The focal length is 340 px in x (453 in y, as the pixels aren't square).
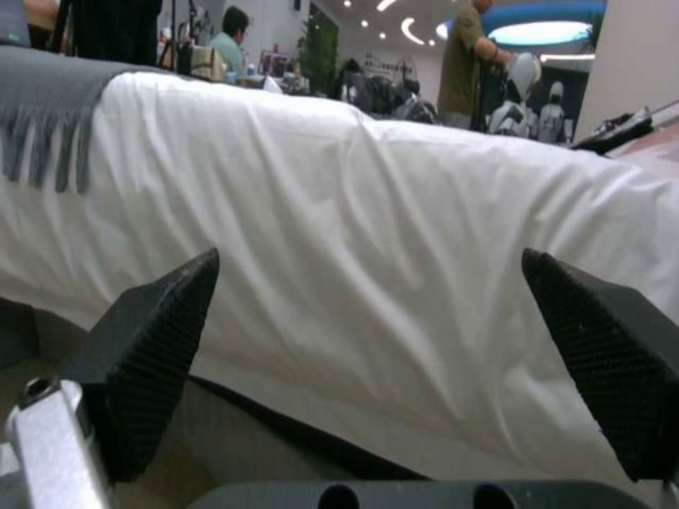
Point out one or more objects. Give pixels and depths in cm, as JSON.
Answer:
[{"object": "rumpled white bedding", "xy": [382, 261], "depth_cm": 34.0}]

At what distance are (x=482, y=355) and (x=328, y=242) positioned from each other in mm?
170

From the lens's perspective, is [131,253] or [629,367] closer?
[629,367]

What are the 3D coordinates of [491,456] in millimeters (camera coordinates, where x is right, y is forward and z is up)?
(158, 358, -159)

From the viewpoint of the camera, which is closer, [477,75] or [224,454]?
[224,454]

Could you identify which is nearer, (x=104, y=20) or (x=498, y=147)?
(x=498, y=147)

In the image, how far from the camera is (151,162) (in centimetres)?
44.1

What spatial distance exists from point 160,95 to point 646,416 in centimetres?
51.6

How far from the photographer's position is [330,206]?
1.177 feet

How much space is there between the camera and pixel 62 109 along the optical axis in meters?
0.51

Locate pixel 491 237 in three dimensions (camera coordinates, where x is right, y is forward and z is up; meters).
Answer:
(0.138, 0.312, 0.011)

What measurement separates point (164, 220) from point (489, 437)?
417 millimetres

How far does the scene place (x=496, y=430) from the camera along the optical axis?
34.2cm

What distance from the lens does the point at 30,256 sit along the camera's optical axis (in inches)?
21.85

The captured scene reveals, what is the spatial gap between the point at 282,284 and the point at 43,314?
74.7 centimetres

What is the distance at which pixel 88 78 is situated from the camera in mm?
502

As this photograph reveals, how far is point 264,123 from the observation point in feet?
1.29

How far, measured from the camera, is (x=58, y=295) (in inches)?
21.72
